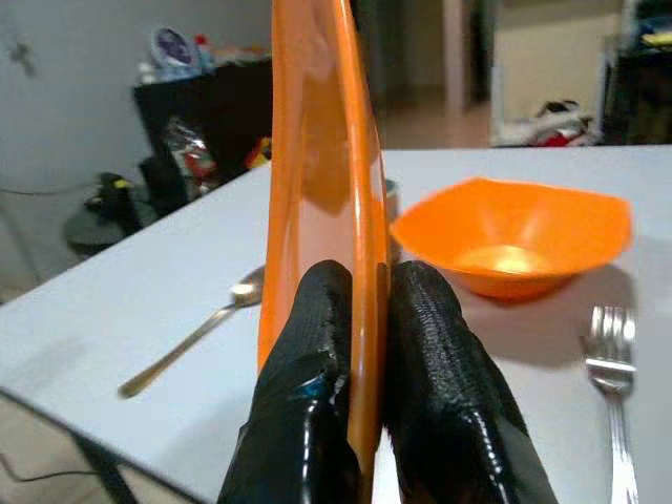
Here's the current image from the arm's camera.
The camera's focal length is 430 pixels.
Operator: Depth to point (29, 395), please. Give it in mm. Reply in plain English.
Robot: The depth of point (29, 395) is 356 millimetres.
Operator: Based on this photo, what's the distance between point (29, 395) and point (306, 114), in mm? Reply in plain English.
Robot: The segment joining point (29, 395) and point (306, 114) has a length of 358 millimetres.
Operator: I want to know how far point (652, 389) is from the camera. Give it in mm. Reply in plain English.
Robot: The z-distance from the camera to point (652, 389) is 251 millimetres.
